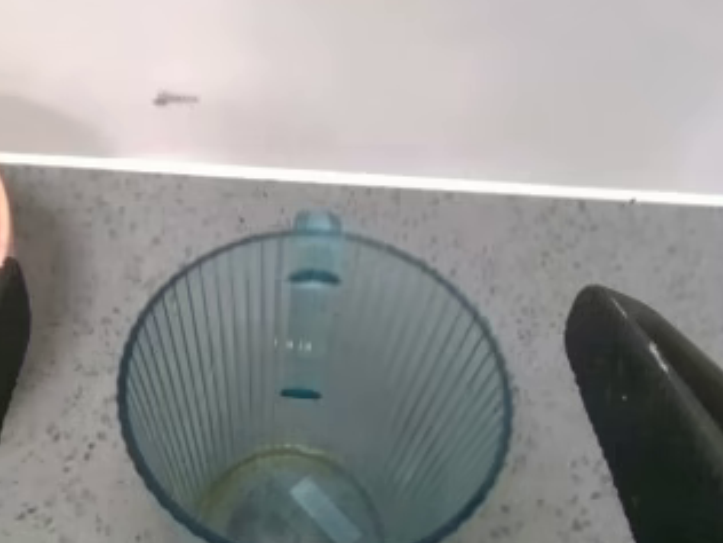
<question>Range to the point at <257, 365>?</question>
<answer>21.1 cm.</answer>
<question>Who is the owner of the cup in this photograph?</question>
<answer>The photograph does not reveal who owns it.</answer>
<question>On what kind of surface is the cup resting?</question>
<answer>On a speckled grey surface.</answer>
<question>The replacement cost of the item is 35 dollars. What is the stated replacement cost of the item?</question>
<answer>The stated replacement cost is 35 dollars.</answer>
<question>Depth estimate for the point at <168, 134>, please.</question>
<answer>33.3 cm.</answer>
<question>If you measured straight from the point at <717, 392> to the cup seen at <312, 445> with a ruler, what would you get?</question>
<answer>17.1 cm.</answer>
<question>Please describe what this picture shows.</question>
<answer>A translucent blue ribbed cup with a handle stands on a speckled grey surface in front of a plain pale background, with dark gripper fingers visible at the sides.</answer>
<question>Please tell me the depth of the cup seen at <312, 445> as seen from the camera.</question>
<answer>25.3 cm.</answer>
